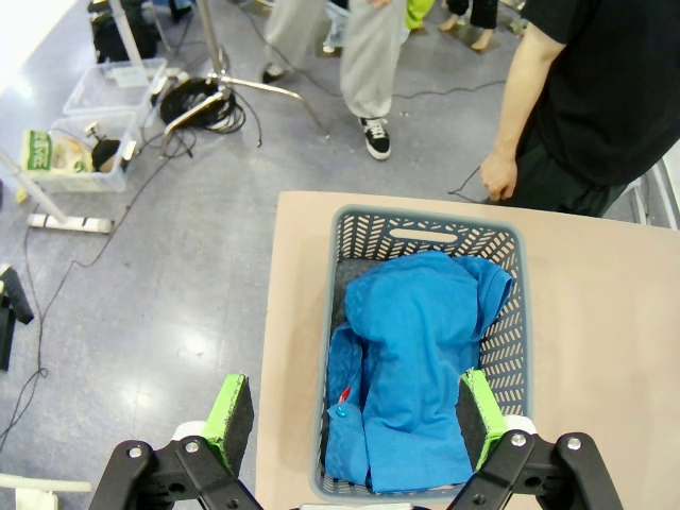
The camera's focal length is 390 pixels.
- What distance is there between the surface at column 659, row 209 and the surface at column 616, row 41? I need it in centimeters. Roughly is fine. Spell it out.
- One hundred ninety-six centimetres.
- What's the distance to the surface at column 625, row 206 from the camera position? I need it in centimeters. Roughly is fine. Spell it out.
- One hundred seventy-one centimetres.
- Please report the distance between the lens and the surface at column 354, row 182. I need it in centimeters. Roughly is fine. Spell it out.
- One hundred fifty-eight centimetres.
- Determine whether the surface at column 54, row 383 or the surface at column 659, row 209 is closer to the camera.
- The surface at column 54, row 383.
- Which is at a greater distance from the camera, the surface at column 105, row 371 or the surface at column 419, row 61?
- The surface at column 419, row 61.
